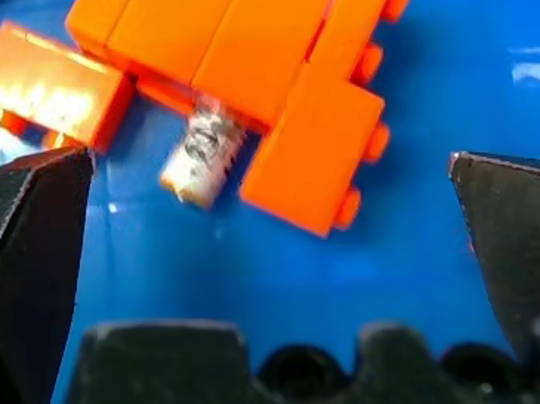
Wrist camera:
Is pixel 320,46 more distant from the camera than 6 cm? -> Yes.
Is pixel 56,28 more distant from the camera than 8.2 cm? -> Yes.
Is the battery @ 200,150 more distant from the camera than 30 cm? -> No.
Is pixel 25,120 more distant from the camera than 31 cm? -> No.
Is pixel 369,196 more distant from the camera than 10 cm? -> Yes.
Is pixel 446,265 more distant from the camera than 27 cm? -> No.
